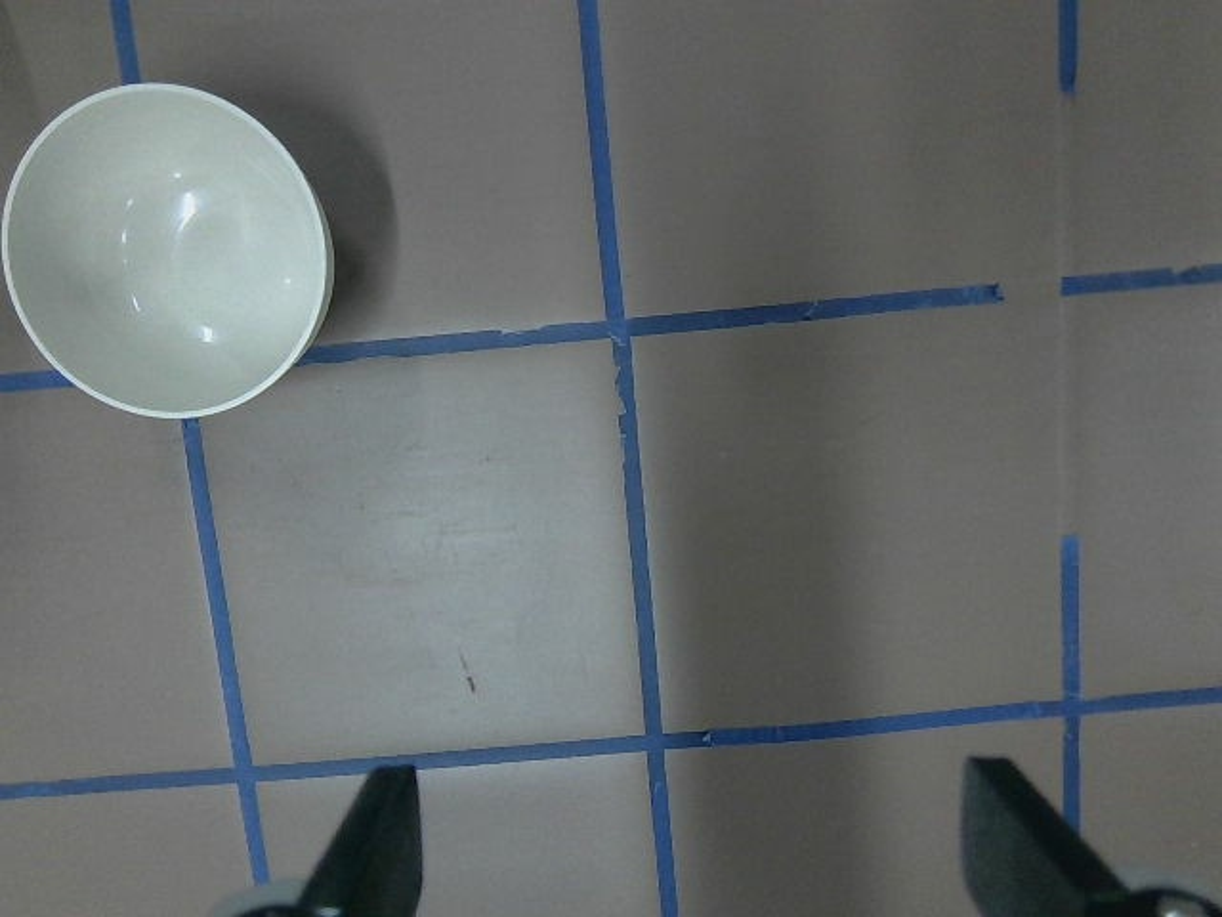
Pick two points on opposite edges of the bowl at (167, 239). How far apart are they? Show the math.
Real span ≈ 15.0 cm
Edges: (32, 338), (294, 163)
Span in pixels = sqrt((294 - 32)^2 + (338 - 163)^2) = 315 px
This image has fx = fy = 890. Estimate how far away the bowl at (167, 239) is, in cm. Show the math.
Depth = focal length * real span / span in pixels = 890 * 15.0 / 315 = 42.4 cm
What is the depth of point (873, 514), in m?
0.494
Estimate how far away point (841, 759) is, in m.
0.517
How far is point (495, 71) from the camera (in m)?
0.457
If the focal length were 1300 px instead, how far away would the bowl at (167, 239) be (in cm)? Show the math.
Depth = focal length * real span / span in pixels = 1300 * 15.0 / 315 = 61.9 cm
